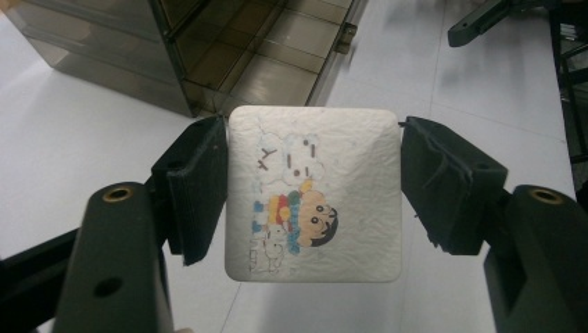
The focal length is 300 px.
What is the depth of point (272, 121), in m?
0.09
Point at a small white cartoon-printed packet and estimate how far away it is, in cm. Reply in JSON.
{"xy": [315, 219], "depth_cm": 8.8}
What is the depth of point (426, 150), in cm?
8.3
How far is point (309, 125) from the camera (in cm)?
9.0
